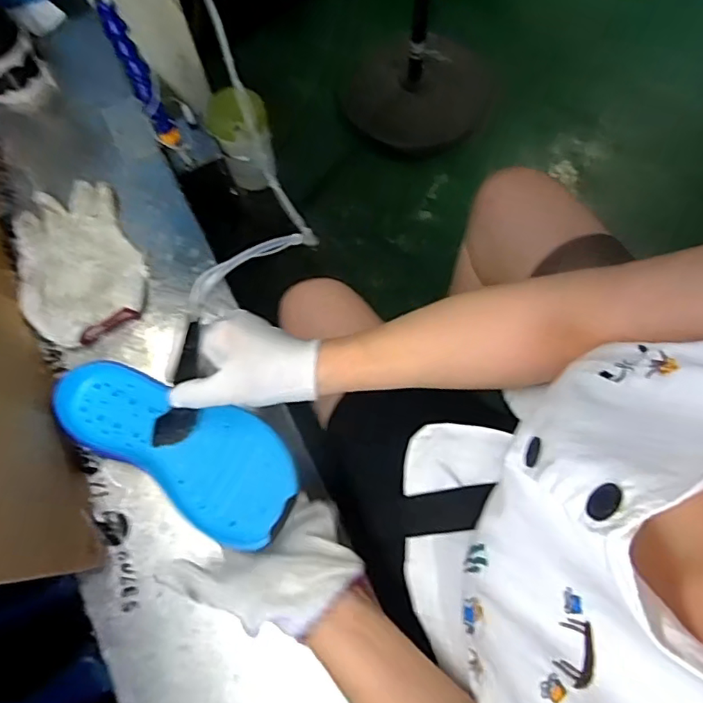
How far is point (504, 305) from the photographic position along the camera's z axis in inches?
16.21

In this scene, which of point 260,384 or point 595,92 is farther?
point 595,92

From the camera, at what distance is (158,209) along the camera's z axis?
65.4 centimetres

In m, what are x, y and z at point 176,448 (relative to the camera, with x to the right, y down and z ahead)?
(-0.164, 0.091, 0.514)

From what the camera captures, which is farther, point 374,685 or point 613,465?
point 374,685

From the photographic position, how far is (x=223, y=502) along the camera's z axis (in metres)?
0.468

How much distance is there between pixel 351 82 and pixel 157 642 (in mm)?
1416

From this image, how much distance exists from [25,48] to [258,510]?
2.111 ft

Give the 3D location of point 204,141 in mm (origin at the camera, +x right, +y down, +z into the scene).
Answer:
(-210, -300, 780)

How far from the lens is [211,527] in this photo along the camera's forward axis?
458 millimetres

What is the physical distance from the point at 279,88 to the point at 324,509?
4.301ft

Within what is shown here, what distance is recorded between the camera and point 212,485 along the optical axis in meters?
0.483

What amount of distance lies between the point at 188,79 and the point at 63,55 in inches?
8.28

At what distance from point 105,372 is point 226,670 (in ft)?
1.027

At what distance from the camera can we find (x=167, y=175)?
67.0 centimetres

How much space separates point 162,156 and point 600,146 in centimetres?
122.3

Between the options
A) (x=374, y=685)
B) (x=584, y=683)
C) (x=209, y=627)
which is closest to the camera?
(x=584, y=683)

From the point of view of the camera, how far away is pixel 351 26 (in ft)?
5.192

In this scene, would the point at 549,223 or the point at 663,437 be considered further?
the point at 549,223

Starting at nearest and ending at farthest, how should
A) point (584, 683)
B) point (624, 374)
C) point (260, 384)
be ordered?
point (584, 683) → point (624, 374) → point (260, 384)

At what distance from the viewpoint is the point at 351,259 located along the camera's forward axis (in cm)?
139.0

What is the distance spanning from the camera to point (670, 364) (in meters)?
0.271

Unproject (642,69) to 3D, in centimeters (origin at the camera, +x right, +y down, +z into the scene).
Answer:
(84.6, -82.0, 158.7)
